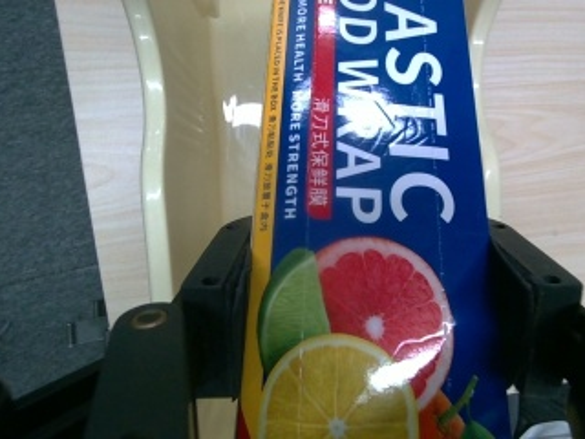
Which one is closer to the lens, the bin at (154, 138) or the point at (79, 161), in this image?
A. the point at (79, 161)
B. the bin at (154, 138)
B.
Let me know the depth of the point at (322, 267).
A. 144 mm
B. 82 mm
B.
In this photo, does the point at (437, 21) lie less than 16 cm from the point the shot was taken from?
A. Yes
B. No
A.
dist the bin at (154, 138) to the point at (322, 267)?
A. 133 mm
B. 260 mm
A.
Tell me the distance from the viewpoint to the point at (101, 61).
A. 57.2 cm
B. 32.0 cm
B.
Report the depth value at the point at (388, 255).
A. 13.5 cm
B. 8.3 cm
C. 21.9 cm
B.
